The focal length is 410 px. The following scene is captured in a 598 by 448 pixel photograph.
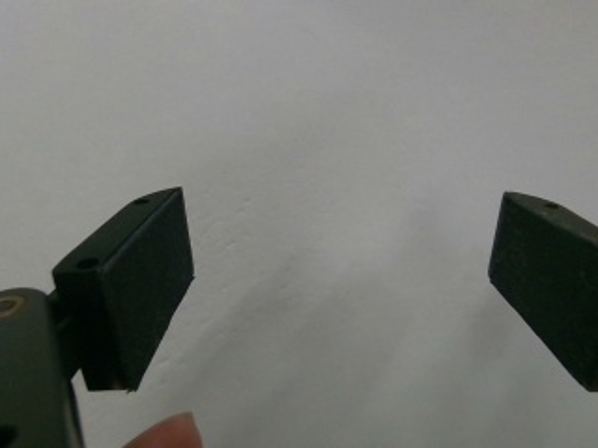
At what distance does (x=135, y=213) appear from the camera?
8.8cm

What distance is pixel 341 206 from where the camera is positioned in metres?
0.14

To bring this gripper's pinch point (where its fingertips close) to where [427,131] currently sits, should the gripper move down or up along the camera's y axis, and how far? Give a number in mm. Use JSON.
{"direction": "up", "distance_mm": 31}

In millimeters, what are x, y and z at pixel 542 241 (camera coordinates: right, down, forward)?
(52, 4, 84)

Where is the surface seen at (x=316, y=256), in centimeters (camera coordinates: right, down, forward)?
(0.6, 1.1, 13.8)

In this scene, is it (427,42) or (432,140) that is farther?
(427,42)

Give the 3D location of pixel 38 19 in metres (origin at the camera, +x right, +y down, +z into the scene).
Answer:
(-0.130, -0.102, 0.206)

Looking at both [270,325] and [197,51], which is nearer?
[270,325]

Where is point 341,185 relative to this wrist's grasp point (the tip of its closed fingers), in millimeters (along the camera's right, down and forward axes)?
(7, -10, 41)

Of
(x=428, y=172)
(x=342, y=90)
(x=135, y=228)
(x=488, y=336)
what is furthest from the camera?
(x=342, y=90)

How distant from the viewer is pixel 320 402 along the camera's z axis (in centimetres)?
11.9

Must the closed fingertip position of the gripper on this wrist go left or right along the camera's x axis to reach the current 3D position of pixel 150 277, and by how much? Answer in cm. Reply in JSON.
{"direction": "left", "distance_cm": 3.9}

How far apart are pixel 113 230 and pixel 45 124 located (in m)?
0.13

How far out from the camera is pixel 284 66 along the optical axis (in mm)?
176

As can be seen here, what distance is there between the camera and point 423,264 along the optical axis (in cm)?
13.3

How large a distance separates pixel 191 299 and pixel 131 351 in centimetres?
6.0

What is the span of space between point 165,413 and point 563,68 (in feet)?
0.65

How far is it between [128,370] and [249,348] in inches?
2.22

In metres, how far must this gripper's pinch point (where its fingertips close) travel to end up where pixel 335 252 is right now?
0.03

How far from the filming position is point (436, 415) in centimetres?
11.5

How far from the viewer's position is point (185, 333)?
13.2 centimetres

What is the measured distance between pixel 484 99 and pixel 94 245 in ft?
0.49

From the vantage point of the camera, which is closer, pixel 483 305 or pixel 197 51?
pixel 483 305

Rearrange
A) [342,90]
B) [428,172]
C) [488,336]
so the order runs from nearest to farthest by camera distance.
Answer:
[488,336]
[428,172]
[342,90]

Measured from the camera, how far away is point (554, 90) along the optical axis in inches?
6.23

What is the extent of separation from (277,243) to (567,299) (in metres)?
0.09

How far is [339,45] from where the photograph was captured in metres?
0.18
